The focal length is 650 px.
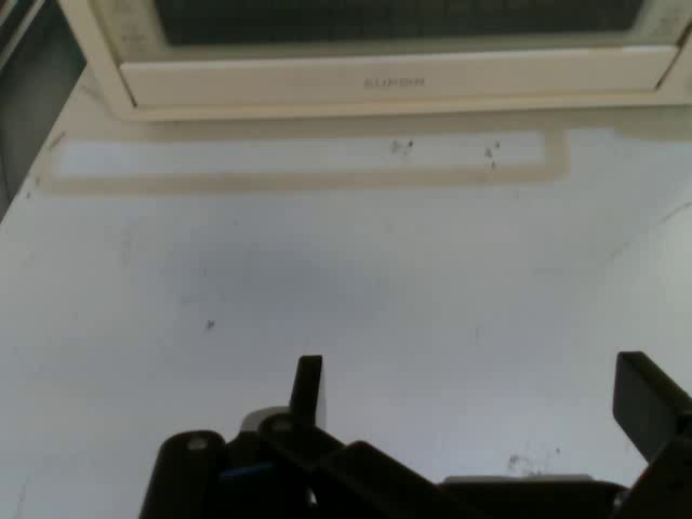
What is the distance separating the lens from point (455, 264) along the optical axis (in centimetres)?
46.9

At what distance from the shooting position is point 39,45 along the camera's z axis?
2.144 ft

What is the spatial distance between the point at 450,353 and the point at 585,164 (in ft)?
0.628

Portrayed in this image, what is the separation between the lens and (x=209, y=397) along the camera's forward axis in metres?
0.428

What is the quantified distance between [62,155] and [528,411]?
0.402 meters

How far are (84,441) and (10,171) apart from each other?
30.7 cm

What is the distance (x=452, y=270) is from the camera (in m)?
0.467

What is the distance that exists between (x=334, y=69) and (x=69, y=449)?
30.1 centimetres

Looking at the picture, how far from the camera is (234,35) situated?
0.440 metres

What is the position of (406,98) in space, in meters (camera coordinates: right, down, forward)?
(0.043, -0.115, 0.471)

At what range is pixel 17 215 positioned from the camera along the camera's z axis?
500mm

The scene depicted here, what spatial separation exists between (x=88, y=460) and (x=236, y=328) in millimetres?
122

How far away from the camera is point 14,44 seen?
63.6 cm

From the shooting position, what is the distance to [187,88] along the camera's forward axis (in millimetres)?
463

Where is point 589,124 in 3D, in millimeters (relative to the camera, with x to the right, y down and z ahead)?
(194, -107, 527)

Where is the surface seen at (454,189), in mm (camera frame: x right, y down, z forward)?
(83, -53, 500)

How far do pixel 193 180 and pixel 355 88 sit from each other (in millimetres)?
148

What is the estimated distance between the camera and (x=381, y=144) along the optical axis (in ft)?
1.720
